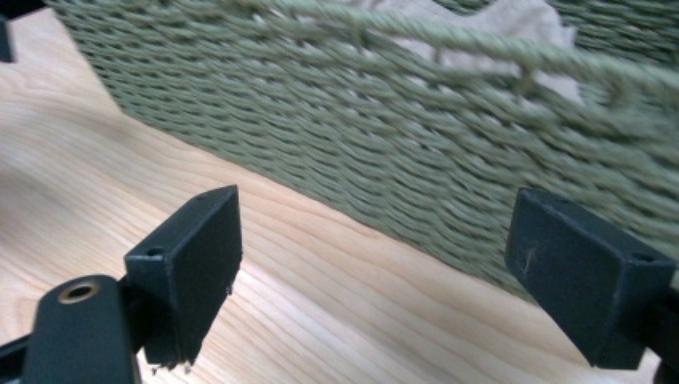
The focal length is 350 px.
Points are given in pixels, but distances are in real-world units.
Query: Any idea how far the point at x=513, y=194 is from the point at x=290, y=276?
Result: approx. 0.115 metres
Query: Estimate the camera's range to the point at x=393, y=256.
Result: approx. 0.188 metres
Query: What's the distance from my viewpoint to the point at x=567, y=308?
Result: approx. 0.075 metres
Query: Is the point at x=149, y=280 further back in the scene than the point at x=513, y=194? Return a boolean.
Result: false
